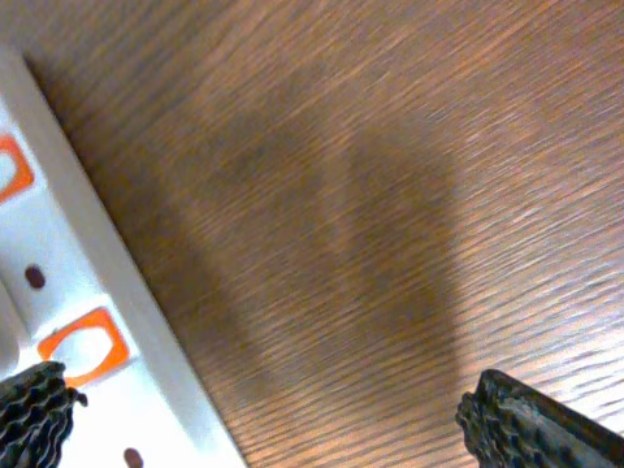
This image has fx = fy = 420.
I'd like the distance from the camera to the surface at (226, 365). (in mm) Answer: About 126 millimetres
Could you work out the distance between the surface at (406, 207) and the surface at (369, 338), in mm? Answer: About 36 millimetres
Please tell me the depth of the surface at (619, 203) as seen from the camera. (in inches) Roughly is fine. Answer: About 4 inches
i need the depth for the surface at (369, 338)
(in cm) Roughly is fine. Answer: About 12 centimetres
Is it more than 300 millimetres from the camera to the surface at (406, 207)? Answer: No
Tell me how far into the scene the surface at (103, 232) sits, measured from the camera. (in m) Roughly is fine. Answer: About 0.12 metres
